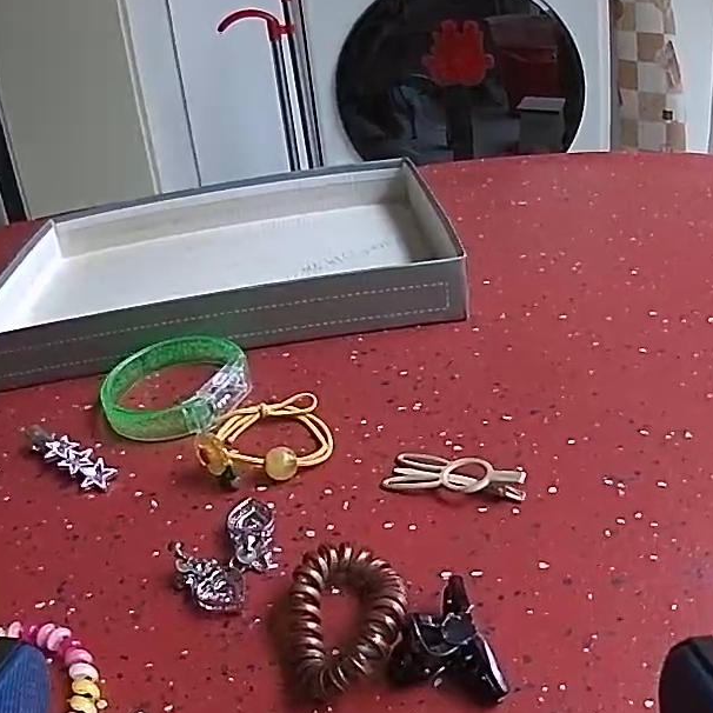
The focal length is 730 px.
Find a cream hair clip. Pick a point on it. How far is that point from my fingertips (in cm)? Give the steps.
Where the fingertips would meet: pixel (357, 637), depth ≈ 12.9 cm
Cream hair clip: pixel (453, 478), depth ≈ 27.8 cm
Forward = object depth - fingertip depth = 27.8 - 12.9 = 14.9 cm
Right of the fingertips ≈ 3.9 cm
Down from the fingertips ≈ -2.1 cm
Straight-line distance = sqrt(forward^2 + right^2 + down^2) = sqrt(14.9^2 + 3.9^2 + (-2.1)^2) = 15.5 cm
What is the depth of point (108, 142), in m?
1.110
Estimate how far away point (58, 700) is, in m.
0.216
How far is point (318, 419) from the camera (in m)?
0.328
